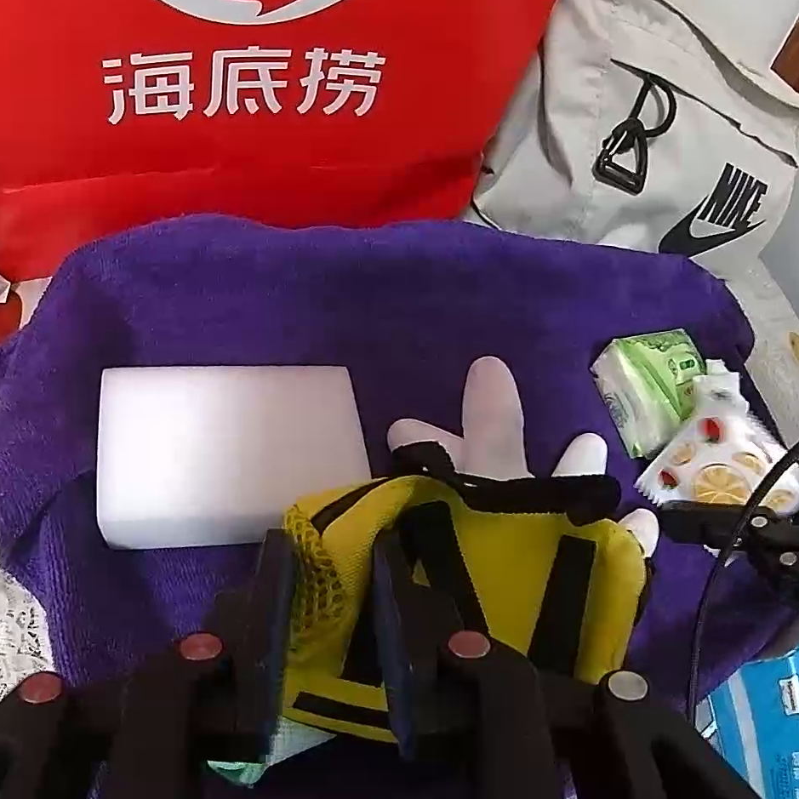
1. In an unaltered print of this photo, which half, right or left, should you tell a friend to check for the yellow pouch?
Right.
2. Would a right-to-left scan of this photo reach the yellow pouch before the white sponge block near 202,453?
Yes.
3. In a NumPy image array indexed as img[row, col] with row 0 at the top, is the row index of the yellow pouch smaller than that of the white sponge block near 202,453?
No.
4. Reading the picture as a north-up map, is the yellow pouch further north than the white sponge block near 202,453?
No.
